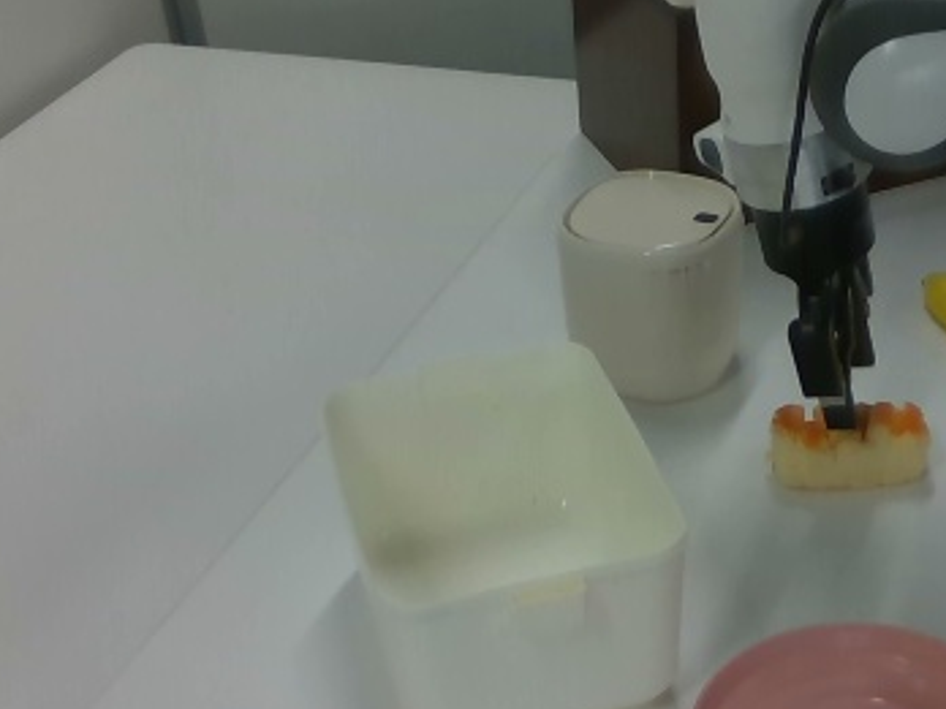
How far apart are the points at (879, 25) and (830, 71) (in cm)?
3.7
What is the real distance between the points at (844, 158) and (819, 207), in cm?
4.1
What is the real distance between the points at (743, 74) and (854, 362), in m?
0.278
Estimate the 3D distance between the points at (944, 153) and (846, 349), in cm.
20.9
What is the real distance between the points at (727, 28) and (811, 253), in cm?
16.1
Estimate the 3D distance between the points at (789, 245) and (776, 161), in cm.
6.6
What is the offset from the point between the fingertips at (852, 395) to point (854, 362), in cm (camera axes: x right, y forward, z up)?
0.6, 2.5, 2.4
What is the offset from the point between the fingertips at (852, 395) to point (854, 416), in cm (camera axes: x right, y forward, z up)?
-0.5, -3.9, -1.6
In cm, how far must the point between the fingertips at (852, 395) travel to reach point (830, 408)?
5.3
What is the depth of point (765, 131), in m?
1.008
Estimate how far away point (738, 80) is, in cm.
99.3
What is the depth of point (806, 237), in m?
1.053
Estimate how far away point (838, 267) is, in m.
1.065
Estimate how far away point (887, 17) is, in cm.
87.3
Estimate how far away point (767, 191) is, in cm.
103.4
